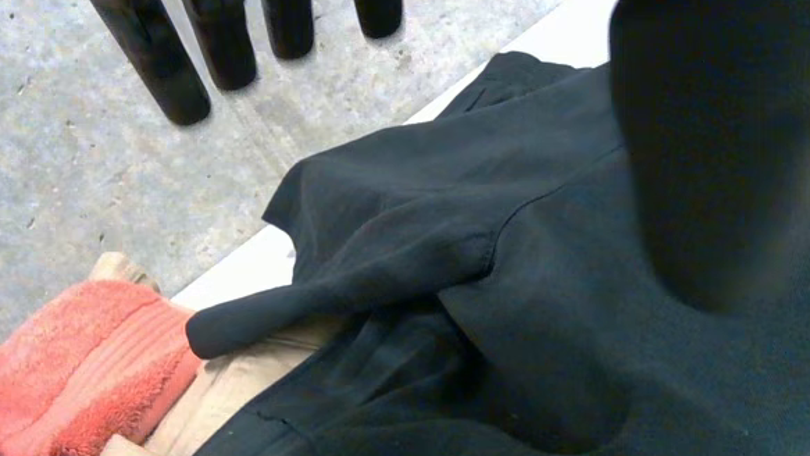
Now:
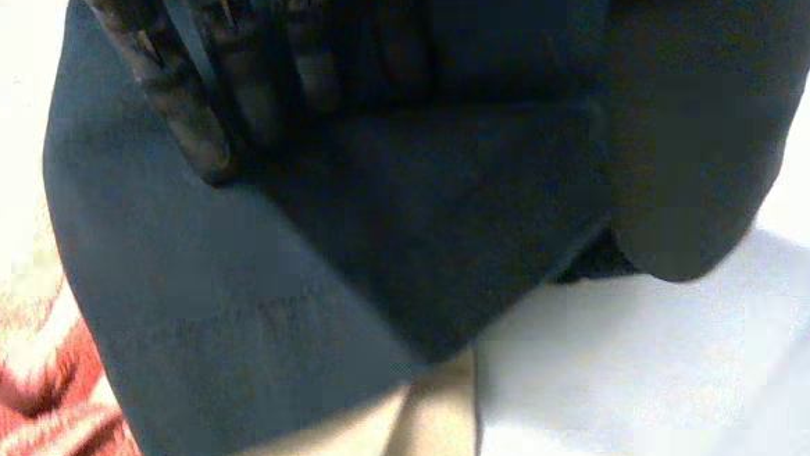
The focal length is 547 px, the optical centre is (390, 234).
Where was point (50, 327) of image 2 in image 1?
[48, 417]
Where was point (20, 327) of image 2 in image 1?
[19, 416]
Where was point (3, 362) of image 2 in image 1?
out of view
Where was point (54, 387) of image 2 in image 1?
out of view
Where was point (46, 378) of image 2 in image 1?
out of view
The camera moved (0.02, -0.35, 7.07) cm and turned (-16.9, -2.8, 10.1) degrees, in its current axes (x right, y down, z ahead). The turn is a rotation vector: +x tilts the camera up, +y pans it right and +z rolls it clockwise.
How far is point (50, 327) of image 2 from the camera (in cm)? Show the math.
Match in image 1: (48, 417)
Lens distortion: small
With the camera's turn undone = (48, 417) rotated by (16.9, 2.8, -10.1) degrees = (124, 296)
Shift in x = 124 - 50 = 74 px
Pixels from centre = 124 - 390 = -266 px
Depth = (focal length · move right - pixels from centre · move ahead) / shift = (547 · 0.02 - (-266) · 7.07) / 74 = (10.94 - (-1880.62)) / 74 = 1891.56 / 74 = 25.6 cm
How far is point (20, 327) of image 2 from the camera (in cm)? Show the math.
Match in image 1: (19, 416)
Lens distortion: small
With the camera's turn undone = (19, 416) rotated by (16.9, 2.8, -10.1) degrees = (99, 300)
Shift in x = 99 - 20 = 79 px
Pixels from centre = 99 - 390 = -291 px
Depth = (focal length · move right - pixels from centre · move ahead) / shift = (547 · 0.02 - (-291) · 7.07) / 79 = (10.94 - (-2057.37)) / 79 = 2068.31 / 79 = 26.2 cm
